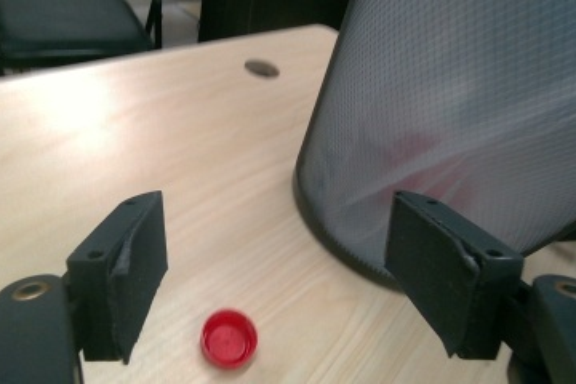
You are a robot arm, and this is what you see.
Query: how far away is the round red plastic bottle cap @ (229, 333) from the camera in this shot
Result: 21.1 cm
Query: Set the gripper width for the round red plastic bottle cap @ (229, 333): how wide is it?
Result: 3.3 cm
